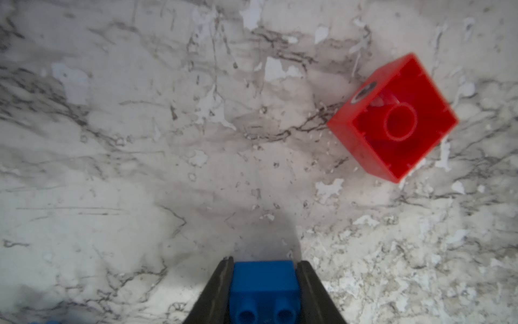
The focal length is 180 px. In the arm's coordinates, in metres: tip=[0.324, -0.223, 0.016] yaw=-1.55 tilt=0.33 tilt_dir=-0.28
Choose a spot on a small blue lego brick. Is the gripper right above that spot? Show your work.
Small blue lego brick: pixel (263, 283)
Going straight down, the gripper lands at: (261, 268)
Error right in the picture ≈ -0.001 m
Error up in the picture ≈ 0.003 m
Picture right, in the arm's axes = (cos(yaw), sin(yaw)) = (cos(-1.55), sin(-1.55)) = (0.021, -1.000)
Picture up, in the arm's axes = (-sin(yaw), cos(yaw)) = (1.000, 0.021)
Move = error right × picture right + error up × picture up = -0.001 × (0.021, -1.000) + 0.003 × (1.000, 0.021) = (0.003, 0.001) m
Target = tip + move = (0.324, -0.223) + (0.003, 0.001) = (0.327, -0.222) m
Length of the move = √(0.003² + 0.001²) = 0.003 m
Lined up (within 0.02 m)? 0.003 < 0.02, so yes
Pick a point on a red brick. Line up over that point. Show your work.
Red brick: pixel (392, 118)
Going straight down, the gripper lands at: (261, 268)
Error right in the picture ≈ 0.051 m
Error up in the picture ≈ 0.070 m
Picture right, in the arm's axes = (cos(yaw), sin(yaw)) = (cos(-1.55), sin(-1.55)) = (0.021, -1.000)
Picture up, in the arm's axes = (-sin(yaw), cos(yaw)) = (1.000, 0.021)
Move = error right × picture right + error up × picture up = 0.051 × (0.021, -1.000) + 0.070 × (1.000, 0.021) = (0.071, -0.050) m
Target = tip + move = (0.324, -0.223) + (0.071, -0.050) = (0.395, -0.273) m
Length of the move = √(0.071² + (-0.050)²) = 0.087 m
Lined up before moving (within 0.02 m)? 0.087 ≥ 0.02, so no
